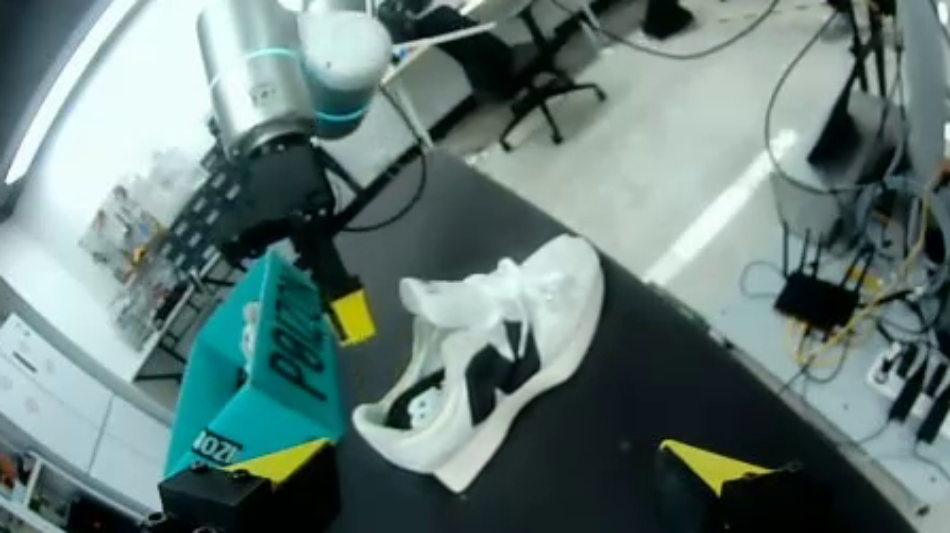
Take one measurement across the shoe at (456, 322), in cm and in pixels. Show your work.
True size ≈ 15.1 cm
Edges: (411, 280), (534, 395)
Size in pixels = √((534 - 411)² + (395 - 280)²) = 168 px
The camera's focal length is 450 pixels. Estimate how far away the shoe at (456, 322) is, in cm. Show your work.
Depth = focal length · true size / size in pixels = 450 · 15.1 / 168 = 40.4 cm
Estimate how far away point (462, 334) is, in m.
0.36
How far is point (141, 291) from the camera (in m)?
2.72
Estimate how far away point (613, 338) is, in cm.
41.8
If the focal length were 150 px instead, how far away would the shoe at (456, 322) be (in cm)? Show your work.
Depth = focal length · true size / size in pixels = 150 · 15.1 / 168 = 13.5 cm
